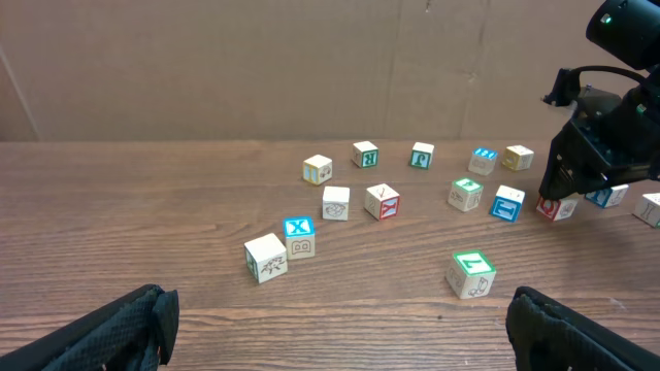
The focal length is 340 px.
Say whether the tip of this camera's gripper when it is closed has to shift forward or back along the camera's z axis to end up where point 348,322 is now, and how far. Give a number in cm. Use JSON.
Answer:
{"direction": "forward", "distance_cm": 18.8}

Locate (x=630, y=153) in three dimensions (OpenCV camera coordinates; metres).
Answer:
(0.283, -0.032, 0.314)

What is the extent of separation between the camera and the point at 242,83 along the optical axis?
57.2 centimetres

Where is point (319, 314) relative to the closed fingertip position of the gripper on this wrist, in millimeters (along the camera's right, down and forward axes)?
(-9, 77, 194)

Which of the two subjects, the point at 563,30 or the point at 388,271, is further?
the point at 563,30

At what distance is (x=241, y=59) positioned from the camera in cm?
55.1

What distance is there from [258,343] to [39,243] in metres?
0.278

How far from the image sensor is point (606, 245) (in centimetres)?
37.9

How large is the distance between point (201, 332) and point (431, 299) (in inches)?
7.93

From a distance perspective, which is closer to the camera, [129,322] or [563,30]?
[129,322]

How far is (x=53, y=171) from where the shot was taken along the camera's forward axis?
0.492m

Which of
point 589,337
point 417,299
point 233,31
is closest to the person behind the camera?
point 589,337

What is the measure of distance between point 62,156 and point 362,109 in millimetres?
504

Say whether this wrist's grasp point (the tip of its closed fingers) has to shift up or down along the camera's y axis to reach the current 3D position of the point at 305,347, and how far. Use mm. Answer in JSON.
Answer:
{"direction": "down", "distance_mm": 93}

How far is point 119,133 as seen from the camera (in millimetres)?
608

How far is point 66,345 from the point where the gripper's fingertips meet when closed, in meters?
0.059

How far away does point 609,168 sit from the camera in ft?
1.034

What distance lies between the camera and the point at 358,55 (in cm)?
55.4

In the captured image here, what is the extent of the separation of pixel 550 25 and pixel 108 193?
72.1 cm

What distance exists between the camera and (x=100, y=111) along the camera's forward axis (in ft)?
1.921

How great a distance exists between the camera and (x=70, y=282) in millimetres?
310

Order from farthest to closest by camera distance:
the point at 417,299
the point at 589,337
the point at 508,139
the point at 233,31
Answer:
the point at 508,139 > the point at 233,31 > the point at 417,299 > the point at 589,337

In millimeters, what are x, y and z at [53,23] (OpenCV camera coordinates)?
(-429, -253, 513)

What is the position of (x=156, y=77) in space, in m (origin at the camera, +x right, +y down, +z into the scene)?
(-0.294, -0.184, 0.561)

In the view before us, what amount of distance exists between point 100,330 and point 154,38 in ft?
1.902

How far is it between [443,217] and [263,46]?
0.387m

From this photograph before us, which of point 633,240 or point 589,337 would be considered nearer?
point 589,337
